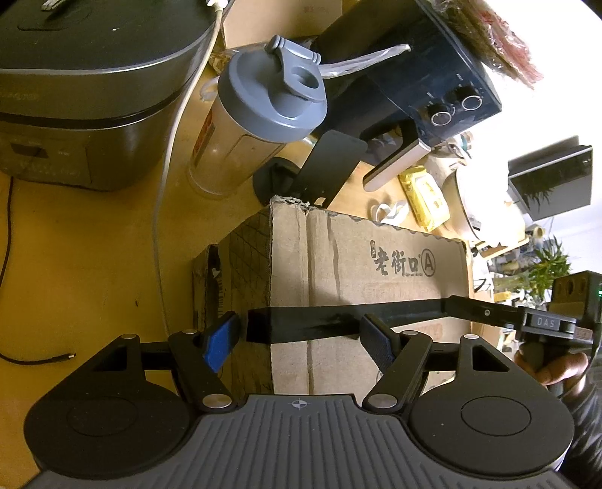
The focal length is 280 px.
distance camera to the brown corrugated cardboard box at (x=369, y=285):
154 mm.
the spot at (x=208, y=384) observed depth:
66 mm.
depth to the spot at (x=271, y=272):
124 mm.
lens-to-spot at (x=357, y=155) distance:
297 mm.
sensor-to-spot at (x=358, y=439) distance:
48 mm.
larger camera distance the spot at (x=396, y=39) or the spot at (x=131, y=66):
The spot at (x=396, y=39).
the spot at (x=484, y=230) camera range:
552 mm.
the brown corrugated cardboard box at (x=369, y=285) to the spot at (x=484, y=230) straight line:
566 mm.
